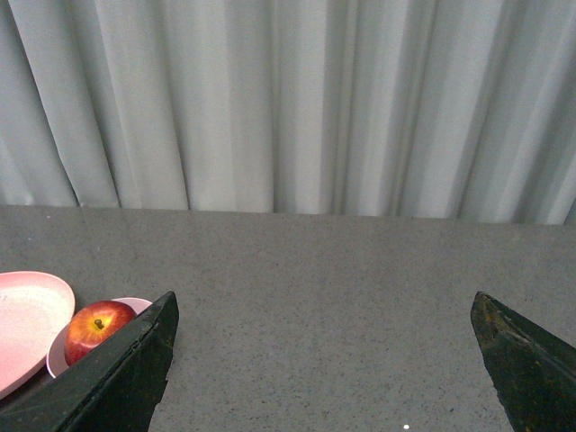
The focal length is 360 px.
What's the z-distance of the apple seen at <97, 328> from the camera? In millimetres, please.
around 356 millimetres
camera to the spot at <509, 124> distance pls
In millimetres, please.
around 636 millimetres
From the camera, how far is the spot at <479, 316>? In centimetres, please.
around 9.7 centimetres
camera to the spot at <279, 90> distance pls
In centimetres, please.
around 63.1 centimetres
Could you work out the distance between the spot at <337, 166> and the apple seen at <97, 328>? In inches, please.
around 19.8 inches
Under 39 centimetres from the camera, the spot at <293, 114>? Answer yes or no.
no
